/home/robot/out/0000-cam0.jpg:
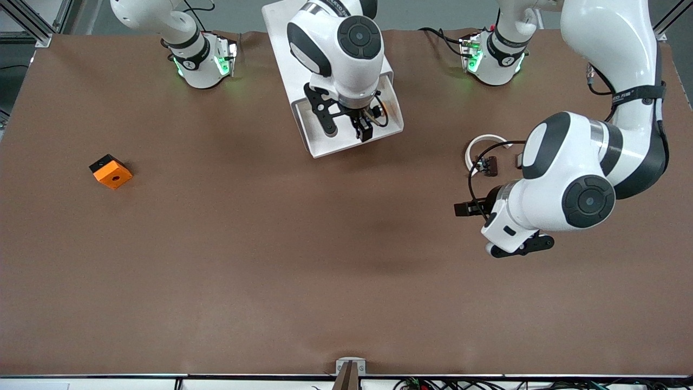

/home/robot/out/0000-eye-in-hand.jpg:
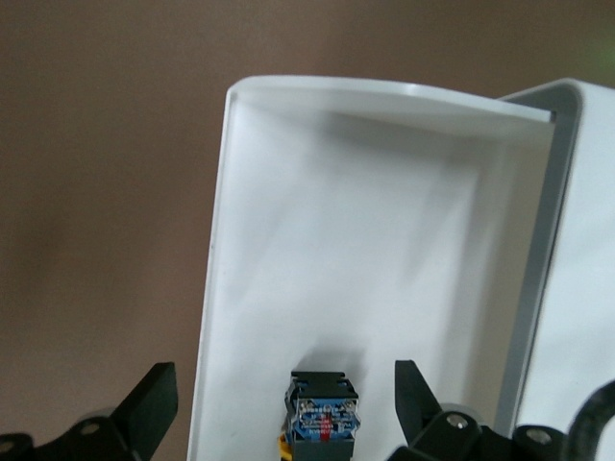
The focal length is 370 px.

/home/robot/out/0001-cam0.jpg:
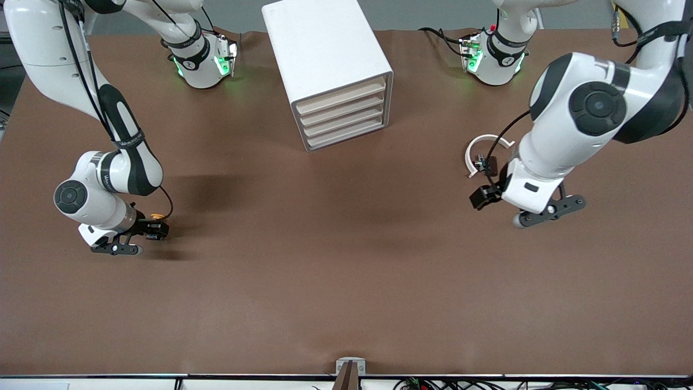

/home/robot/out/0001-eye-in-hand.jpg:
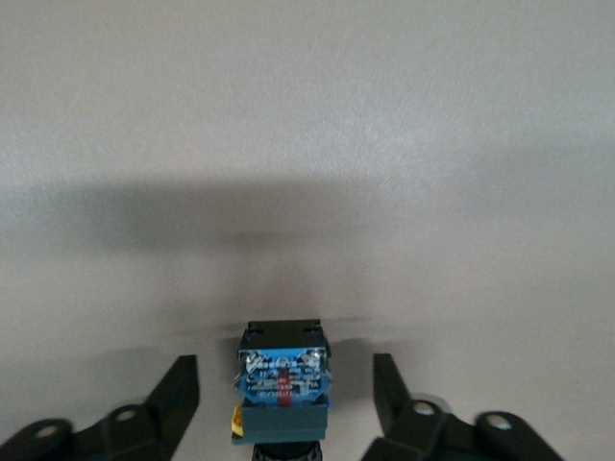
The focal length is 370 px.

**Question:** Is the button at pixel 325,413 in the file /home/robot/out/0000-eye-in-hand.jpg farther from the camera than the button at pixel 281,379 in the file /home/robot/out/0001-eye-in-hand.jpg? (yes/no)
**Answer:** Yes

